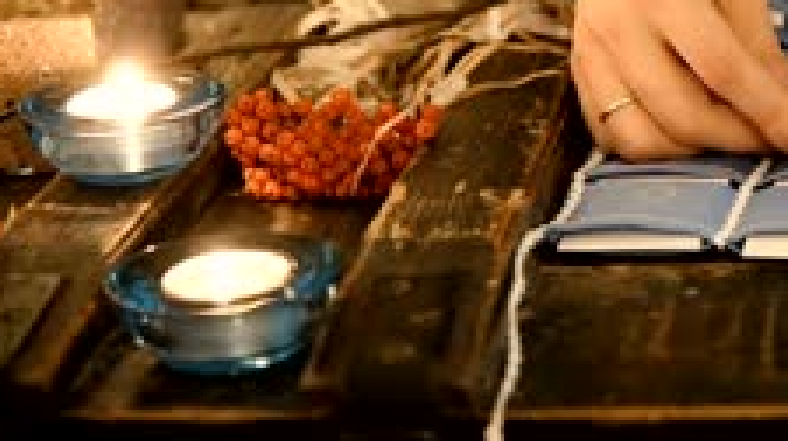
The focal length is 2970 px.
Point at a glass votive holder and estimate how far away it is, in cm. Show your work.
Location: (225, 299)
Edge pixels: (117, 306), (334, 288)
Size in the image = √((334 − 117)² + (306 − 288)²) = 218 px
Real size ≈ 6.2 cm
Depth = focal length × real size ÷ size in the image = 2970 × 6.2 ÷ 218 = 84.5 cm
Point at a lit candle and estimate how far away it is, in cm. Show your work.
Location: (225, 274)
Edge pixels: (159, 285), (292, 267)
Size in the image = √((292 − 159)² + (285 − 267)²) = 134 px
Real size ≈ 3.8 cm
Depth = focal length × real size ÷ size in the image = 2970 × 3.8 ÷ 134 = 84.2 cm
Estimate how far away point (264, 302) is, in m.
0.831
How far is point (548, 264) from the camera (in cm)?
89.9
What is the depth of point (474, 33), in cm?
105.4
